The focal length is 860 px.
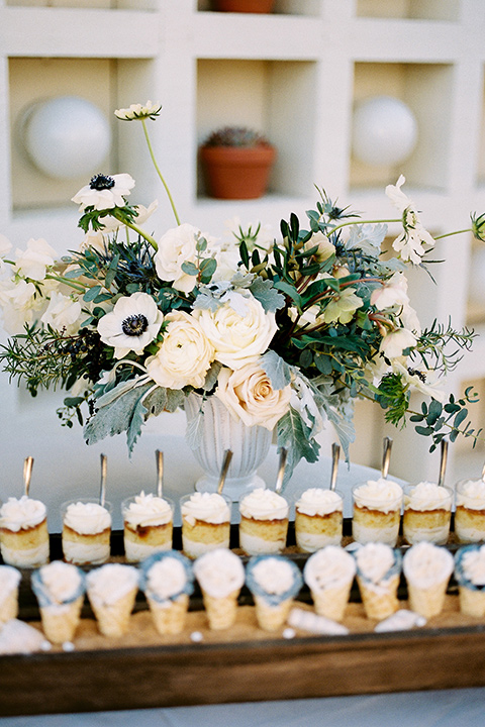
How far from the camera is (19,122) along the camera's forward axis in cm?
208

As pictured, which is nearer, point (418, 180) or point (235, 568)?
point (235, 568)

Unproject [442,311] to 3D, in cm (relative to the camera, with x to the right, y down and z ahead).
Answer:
(58, -15, 252)

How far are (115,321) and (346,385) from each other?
0.34 meters

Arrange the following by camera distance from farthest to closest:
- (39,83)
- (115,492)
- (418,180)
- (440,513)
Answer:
(418,180), (39,83), (115,492), (440,513)

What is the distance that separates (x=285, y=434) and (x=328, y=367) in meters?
0.11

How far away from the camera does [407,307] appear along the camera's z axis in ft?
3.92

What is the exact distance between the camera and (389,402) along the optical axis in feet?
4.03

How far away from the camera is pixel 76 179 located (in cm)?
221

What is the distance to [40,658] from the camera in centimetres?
82

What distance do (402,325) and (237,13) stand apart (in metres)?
1.21

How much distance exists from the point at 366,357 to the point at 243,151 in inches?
43.2

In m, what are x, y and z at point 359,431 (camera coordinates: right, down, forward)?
(0.39, 0.23, 2.91)

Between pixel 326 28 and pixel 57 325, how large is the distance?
1.34 metres

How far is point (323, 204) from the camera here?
119 centimetres

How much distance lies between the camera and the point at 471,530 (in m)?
1.14

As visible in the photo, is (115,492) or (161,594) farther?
(115,492)

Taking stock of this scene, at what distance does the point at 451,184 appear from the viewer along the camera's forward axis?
8.11ft

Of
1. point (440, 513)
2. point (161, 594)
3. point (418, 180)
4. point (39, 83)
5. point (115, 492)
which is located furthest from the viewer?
point (418, 180)

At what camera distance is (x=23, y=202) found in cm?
216

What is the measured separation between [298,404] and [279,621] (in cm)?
35

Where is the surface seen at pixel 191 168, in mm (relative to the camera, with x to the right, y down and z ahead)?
(-125, -477, 2098)

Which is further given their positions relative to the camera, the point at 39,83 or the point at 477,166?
the point at 477,166
